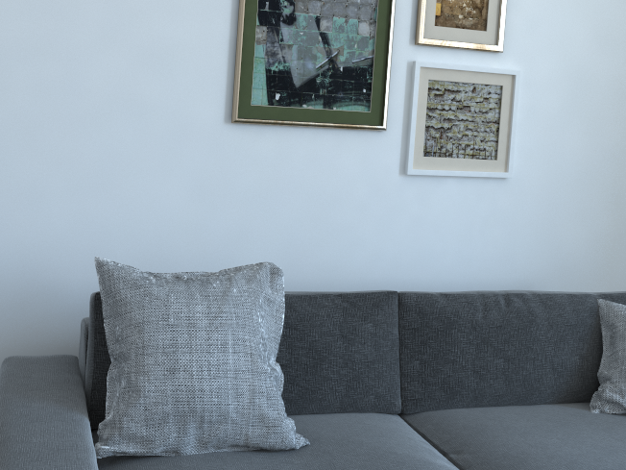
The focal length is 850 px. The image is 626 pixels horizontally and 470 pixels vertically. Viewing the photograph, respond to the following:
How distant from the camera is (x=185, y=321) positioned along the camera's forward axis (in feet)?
7.33

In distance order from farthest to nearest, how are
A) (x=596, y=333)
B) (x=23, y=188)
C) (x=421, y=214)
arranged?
(x=421, y=214), (x=596, y=333), (x=23, y=188)

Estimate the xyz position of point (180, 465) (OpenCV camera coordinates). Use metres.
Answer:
(-0.32, 0.56, 2.14)

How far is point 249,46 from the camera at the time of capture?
9.10ft

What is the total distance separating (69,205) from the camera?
2692 millimetres

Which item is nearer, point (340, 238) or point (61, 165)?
point (61, 165)

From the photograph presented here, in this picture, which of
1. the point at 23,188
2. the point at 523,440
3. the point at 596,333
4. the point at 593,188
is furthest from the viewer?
the point at 593,188

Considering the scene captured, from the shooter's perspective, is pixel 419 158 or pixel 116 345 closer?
pixel 116 345

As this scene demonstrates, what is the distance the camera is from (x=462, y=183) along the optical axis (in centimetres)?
312

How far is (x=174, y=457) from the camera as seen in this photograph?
2.19 m

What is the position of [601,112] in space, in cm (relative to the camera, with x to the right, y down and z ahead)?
(113, -47, 327)

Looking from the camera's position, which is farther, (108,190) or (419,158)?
(419,158)

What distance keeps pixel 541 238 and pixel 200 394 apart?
1.64 m

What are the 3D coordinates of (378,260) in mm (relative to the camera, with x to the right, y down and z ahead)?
(236, 90, 3068)

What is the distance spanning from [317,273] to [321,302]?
0.37m

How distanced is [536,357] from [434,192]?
677 mm

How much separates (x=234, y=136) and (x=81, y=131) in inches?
19.7

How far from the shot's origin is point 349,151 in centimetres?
296

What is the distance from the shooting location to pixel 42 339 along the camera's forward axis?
2741 millimetres

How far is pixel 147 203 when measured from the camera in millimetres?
2770

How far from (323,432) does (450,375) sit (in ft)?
1.70

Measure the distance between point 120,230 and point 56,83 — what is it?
0.51 meters

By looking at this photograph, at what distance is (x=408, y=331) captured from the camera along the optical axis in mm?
2719
